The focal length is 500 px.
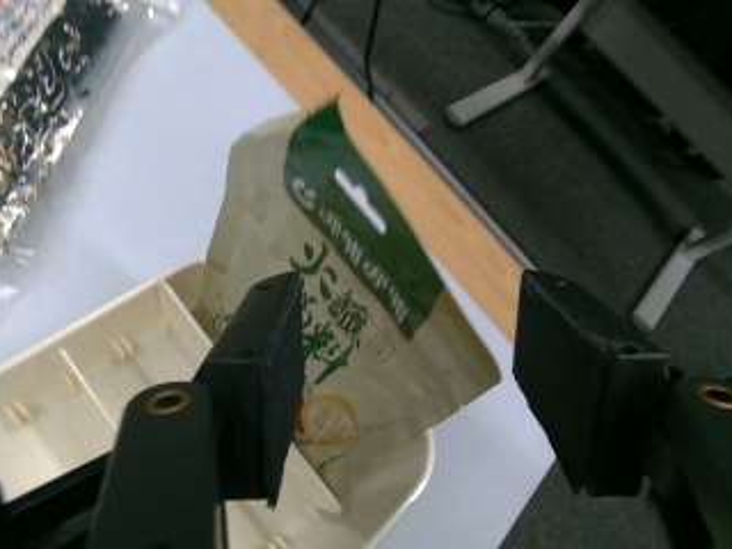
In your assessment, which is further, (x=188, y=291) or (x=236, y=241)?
(x=188, y=291)

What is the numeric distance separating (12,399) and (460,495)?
24.0 cm

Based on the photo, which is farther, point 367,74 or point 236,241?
point 367,74

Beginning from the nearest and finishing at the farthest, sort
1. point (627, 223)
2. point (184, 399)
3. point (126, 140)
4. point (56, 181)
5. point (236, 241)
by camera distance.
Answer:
1. point (184, 399)
2. point (236, 241)
3. point (56, 181)
4. point (126, 140)
5. point (627, 223)

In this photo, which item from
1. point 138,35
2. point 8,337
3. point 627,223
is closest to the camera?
point 8,337

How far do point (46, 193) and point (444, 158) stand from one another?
119.5cm

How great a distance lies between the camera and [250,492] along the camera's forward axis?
74 mm

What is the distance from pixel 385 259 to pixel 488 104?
1.47m

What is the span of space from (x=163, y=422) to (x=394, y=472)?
0.16 m

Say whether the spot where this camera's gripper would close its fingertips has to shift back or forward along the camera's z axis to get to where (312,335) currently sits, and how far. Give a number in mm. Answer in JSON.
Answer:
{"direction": "forward", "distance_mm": 99}

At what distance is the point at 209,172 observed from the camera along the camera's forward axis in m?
0.32

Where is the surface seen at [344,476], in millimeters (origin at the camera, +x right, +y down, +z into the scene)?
(-9, 88, 215)

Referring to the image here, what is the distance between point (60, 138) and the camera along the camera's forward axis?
0.905 feet

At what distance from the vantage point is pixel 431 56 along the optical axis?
5.018 feet

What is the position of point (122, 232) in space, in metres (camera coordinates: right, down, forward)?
(-0.140, -0.024, 0.286)

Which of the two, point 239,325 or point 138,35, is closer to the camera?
point 239,325

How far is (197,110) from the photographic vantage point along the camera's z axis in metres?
0.34

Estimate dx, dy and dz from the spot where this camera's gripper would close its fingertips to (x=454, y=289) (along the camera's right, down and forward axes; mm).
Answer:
(54, 4, 246)

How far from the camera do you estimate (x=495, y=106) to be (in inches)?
59.20

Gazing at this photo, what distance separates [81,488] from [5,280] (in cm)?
24.3

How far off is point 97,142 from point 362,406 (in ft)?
0.76

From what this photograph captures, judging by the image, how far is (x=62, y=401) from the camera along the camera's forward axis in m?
0.24

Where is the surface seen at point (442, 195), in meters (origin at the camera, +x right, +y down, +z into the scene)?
(0.064, -0.066, 0.415)

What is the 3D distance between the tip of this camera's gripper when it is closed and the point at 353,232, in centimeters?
5.7

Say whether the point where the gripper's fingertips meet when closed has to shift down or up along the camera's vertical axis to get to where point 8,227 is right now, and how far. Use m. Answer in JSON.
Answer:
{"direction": "up", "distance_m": 0.030}

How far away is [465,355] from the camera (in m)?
0.14

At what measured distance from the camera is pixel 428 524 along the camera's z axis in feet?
0.93
